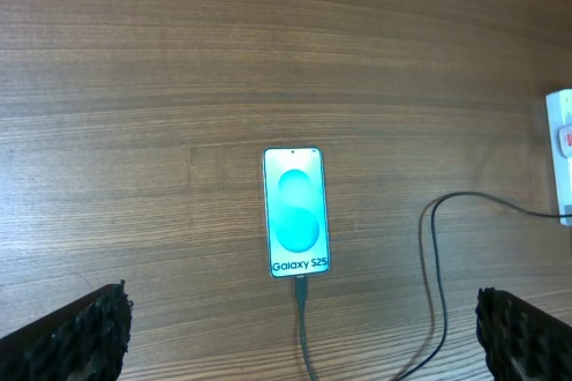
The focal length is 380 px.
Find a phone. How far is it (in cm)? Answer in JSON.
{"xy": [293, 165], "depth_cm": 43.5}
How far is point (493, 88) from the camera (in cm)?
55.1
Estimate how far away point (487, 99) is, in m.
0.54
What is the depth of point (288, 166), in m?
0.43
